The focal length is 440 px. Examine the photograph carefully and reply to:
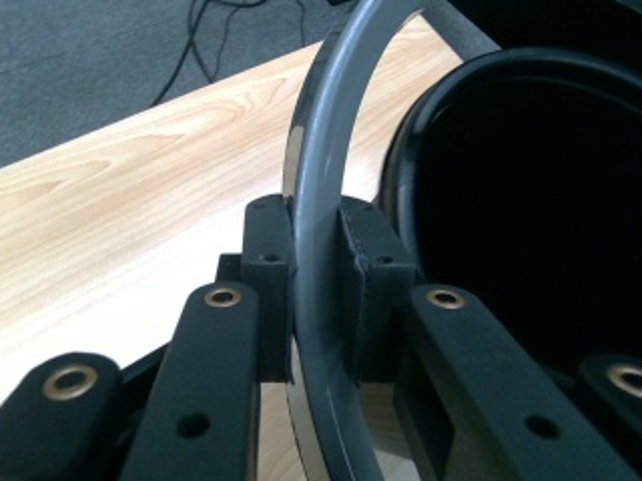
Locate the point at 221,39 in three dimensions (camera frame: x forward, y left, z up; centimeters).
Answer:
(134.8, 31.4, 63.8)

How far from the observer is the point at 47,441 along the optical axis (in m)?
0.05

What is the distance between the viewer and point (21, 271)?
36.8 cm

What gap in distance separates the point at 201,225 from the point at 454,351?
0.40m

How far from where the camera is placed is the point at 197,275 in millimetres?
417

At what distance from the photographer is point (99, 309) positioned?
14.84 inches

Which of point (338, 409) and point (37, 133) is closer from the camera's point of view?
point (338, 409)

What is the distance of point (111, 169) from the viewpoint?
0.43 m

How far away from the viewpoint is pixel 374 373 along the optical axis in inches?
3.46

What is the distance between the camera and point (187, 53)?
1287mm

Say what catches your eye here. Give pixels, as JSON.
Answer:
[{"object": "grey band", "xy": [317, 249]}]

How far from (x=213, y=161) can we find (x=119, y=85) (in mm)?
907

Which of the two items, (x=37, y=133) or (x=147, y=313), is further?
(x=37, y=133)

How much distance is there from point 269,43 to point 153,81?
0.41m

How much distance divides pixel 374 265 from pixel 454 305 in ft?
0.05

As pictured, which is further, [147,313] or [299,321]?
[147,313]

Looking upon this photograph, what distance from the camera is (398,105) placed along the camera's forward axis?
581mm

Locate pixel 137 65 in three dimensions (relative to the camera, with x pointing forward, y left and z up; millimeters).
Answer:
(1216, 533, 511)
